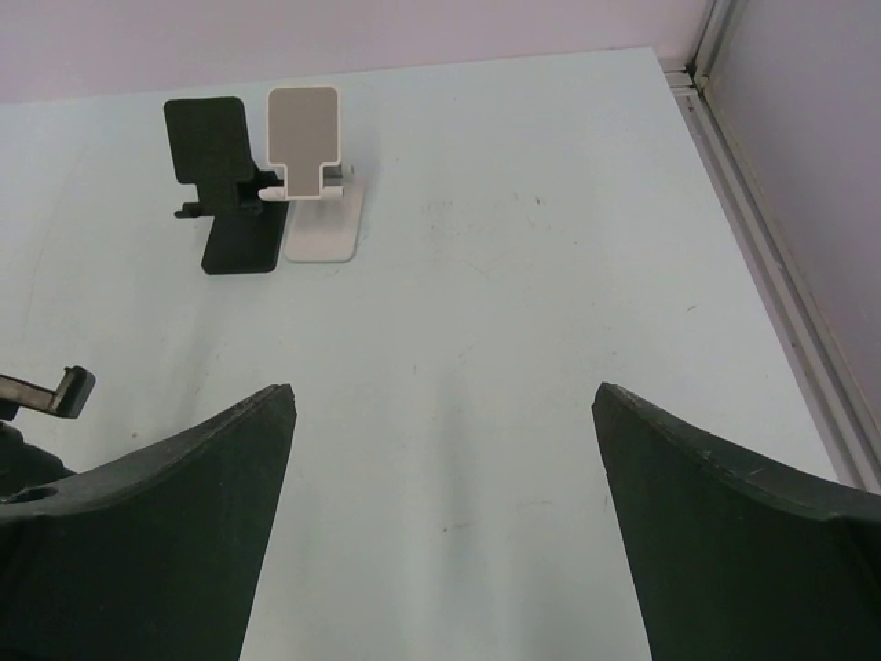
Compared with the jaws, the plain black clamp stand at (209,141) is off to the left.
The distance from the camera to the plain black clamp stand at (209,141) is 17.5 in.
